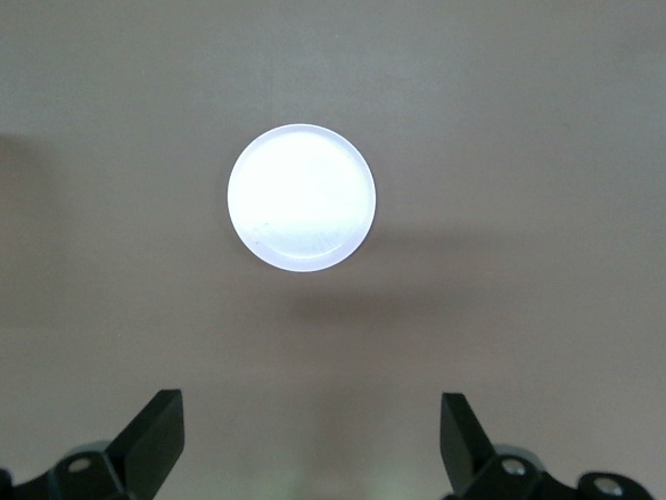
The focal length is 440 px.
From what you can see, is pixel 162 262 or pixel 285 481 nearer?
pixel 162 262

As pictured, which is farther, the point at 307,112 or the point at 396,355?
the point at 396,355

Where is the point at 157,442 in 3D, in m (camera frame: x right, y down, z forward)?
(-0.052, 0.057, 0.132)

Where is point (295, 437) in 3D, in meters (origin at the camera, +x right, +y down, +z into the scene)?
(-0.054, 0.273, 0.644)

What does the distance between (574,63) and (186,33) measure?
47.2cm

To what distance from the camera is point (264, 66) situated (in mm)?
533

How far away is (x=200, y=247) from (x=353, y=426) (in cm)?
33.2

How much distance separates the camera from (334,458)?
2.132 ft

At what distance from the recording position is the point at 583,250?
0.57 metres

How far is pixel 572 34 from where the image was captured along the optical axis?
1.684 ft

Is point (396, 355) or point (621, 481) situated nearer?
point (621, 481)

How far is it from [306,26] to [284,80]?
2.66 inches

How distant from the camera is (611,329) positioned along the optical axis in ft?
1.95

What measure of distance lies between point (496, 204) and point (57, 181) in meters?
0.57

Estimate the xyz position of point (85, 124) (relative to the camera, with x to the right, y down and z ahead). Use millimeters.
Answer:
(-310, -157, 555)

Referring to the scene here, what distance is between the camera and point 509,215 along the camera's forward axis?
1.849ft

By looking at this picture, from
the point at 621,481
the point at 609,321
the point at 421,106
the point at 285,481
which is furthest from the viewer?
the point at 285,481

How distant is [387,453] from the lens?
646 mm

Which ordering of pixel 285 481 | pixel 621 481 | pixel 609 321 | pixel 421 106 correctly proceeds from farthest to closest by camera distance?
pixel 285 481 → pixel 609 321 → pixel 421 106 → pixel 621 481

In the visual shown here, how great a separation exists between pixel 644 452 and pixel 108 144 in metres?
0.86

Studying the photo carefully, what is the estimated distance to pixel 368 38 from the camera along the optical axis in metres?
0.52

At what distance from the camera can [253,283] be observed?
1.950 ft

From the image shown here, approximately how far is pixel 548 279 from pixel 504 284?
0.191 feet
